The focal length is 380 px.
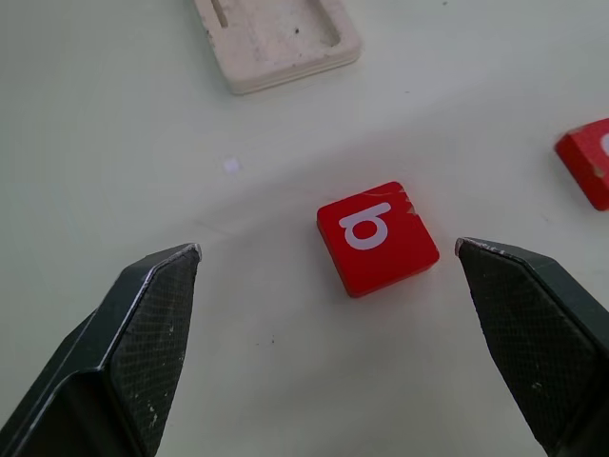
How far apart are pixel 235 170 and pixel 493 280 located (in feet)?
0.311

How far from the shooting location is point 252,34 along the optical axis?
0.163 m

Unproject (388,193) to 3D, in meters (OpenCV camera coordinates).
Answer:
(0.030, -0.011, 0.125)

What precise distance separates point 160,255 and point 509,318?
0.258 feet

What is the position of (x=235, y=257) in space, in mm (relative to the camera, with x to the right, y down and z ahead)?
(-22, 10, 127)

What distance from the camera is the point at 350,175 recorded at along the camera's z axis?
135 mm

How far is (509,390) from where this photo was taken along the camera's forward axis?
79mm

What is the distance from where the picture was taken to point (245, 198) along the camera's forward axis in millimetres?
136

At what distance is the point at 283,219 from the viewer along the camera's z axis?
13.1 centimetres

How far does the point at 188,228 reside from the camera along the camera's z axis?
13.3 centimetres

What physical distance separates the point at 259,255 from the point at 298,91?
0.231 feet

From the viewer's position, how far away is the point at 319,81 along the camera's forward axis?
6.02 inches

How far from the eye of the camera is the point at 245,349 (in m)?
0.114

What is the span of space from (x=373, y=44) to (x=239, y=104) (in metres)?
0.063

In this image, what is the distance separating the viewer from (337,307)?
0.385ft

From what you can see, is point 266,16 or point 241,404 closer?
point 241,404

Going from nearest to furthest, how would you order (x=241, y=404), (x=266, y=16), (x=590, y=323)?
(x=590, y=323) < (x=241, y=404) < (x=266, y=16)

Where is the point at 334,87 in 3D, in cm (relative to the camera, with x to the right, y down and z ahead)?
(1.4, -5.7, 15.2)

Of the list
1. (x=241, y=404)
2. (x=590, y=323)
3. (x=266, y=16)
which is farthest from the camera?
(x=266, y=16)

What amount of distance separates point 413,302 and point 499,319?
33mm

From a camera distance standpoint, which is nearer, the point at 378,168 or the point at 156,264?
the point at 156,264

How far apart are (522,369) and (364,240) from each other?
5.7 centimetres
